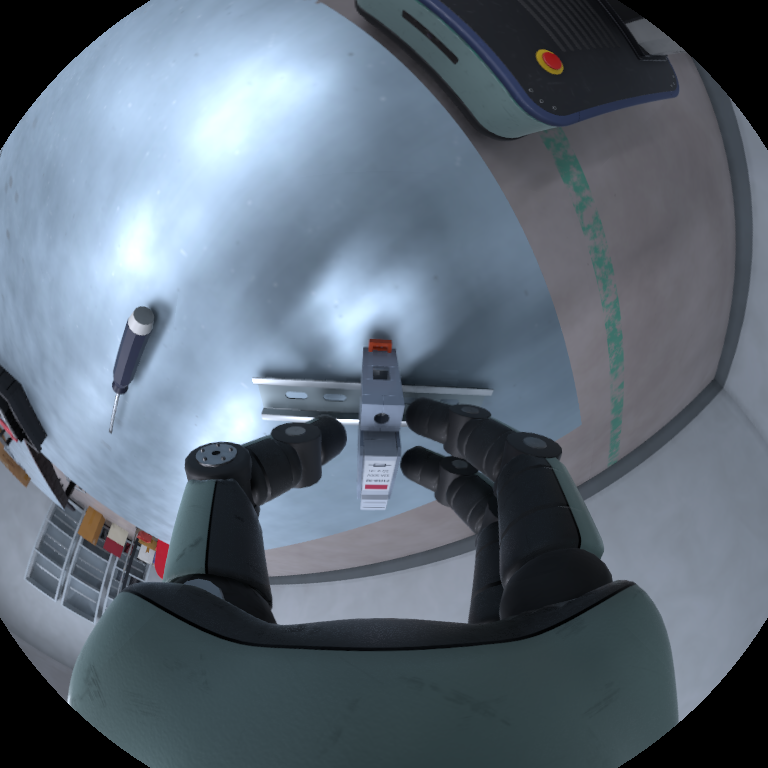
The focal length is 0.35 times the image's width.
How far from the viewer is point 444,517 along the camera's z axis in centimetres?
145.4

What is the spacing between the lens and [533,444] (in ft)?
0.28

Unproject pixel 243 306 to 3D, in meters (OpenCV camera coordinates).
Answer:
(-0.076, -0.042, 0.128)

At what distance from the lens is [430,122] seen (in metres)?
0.08

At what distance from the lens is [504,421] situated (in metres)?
0.20

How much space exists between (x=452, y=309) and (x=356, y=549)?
2098 mm

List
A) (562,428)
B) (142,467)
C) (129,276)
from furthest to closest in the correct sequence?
(142,467), (562,428), (129,276)

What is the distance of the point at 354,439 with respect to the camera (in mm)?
197

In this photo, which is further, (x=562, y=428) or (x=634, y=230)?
(x=634, y=230)

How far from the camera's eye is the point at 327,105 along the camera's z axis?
7.0 cm

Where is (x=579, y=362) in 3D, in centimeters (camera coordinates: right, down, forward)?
(69.4, -7.6, 78.7)

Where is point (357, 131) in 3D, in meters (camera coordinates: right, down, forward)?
(-0.011, -0.108, 0.080)

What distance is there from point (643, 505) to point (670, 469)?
1.039ft

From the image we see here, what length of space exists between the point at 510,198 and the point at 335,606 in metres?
3.04

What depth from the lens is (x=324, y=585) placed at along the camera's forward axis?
2.19 m

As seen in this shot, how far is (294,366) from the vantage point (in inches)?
6.08

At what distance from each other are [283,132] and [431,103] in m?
0.07

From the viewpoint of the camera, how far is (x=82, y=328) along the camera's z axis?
116 mm

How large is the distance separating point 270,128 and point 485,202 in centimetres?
10.5

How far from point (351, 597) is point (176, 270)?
2735 millimetres

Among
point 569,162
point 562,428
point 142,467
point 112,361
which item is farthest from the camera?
point 569,162

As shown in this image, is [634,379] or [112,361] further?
[634,379]

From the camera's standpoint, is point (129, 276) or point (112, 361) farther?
point (112, 361)
